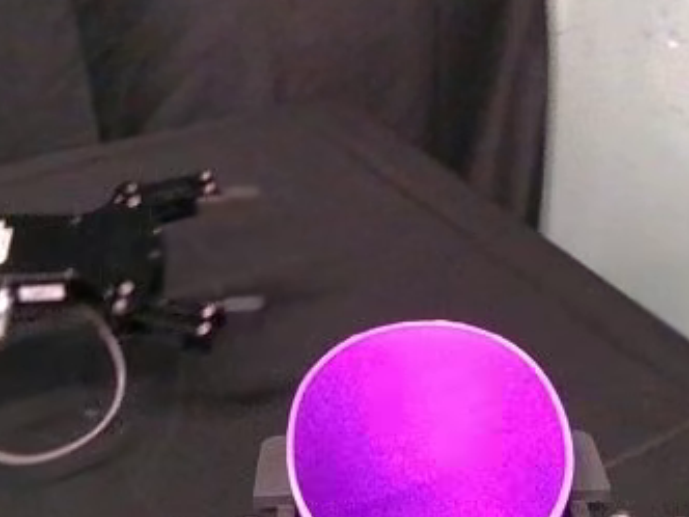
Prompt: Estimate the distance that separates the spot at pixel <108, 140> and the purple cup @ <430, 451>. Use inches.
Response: 29.2 in

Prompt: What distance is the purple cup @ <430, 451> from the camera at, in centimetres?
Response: 17.7 cm

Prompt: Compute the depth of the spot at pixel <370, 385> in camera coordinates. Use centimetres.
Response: 16.8 cm

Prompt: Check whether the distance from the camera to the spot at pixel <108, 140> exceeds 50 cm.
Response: yes

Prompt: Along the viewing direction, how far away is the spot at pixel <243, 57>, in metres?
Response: 0.870 m

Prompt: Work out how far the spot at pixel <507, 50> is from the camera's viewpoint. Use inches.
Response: 38.1 in

